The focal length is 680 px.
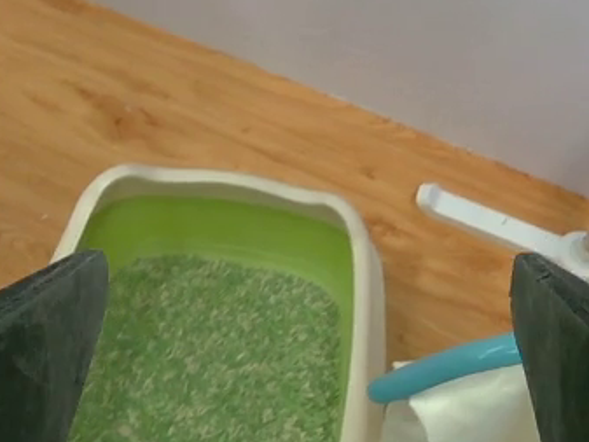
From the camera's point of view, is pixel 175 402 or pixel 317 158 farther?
pixel 317 158

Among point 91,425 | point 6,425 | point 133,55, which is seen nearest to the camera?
point 6,425

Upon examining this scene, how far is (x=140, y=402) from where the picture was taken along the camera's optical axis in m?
0.60

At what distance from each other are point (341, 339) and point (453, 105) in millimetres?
299

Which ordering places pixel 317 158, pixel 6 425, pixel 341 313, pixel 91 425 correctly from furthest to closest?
pixel 317 158, pixel 341 313, pixel 91 425, pixel 6 425

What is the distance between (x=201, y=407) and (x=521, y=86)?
1.473ft

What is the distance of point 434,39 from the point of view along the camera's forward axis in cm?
69.5

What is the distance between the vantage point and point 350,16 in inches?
28.24

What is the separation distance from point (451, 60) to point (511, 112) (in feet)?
0.30

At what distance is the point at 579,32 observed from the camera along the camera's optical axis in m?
0.62

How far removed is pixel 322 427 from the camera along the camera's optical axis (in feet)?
1.99

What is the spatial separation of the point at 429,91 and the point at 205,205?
299 mm

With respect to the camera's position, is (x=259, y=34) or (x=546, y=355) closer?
(x=546, y=355)

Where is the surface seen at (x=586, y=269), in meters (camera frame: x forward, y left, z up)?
(0.697, -0.305, -0.051)

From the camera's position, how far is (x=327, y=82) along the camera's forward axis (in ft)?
2.67

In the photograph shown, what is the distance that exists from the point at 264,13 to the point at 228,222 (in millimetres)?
267

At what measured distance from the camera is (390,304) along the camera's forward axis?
0.69 m

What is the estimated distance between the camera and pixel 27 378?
11.6 cm

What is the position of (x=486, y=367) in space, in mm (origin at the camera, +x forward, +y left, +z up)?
(236, -67, -51)

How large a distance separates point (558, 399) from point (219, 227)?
55.0 cm

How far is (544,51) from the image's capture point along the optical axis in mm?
651

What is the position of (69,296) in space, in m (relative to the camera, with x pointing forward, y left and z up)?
(0.133, 0.043, -0.014)

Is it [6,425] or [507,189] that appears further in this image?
[507,189]
